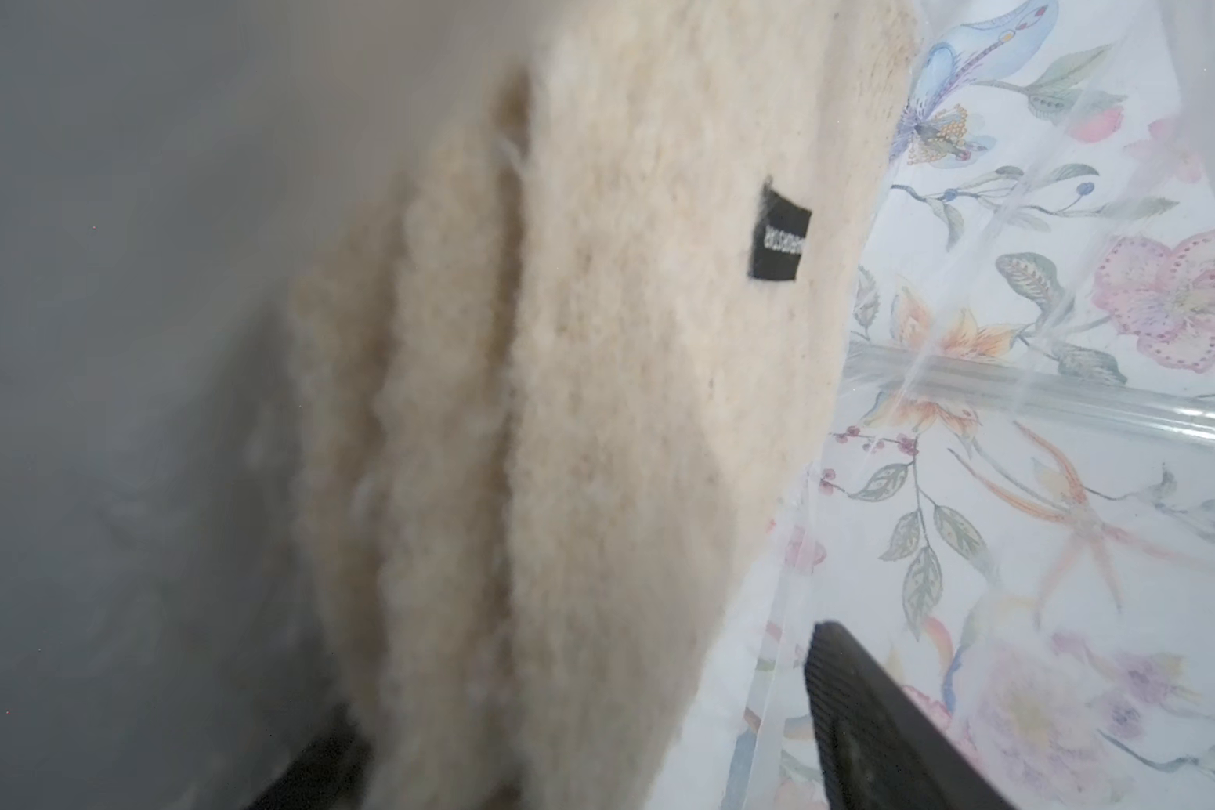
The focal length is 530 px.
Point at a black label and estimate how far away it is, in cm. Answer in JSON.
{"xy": [780, 240], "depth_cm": 15.0}
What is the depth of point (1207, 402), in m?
0.557
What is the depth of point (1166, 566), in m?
0.508
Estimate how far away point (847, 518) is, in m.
0.603
